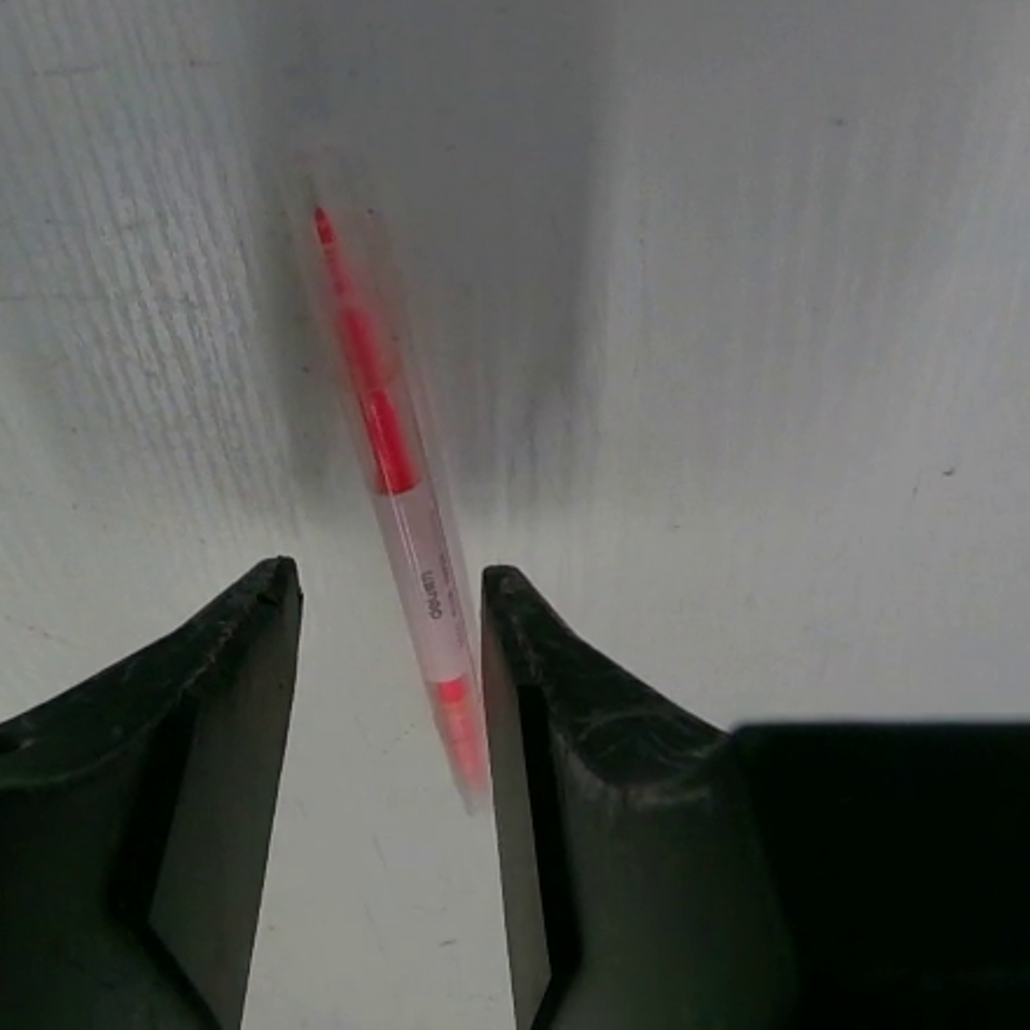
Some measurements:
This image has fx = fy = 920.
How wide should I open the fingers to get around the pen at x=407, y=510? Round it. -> ~0.01 m
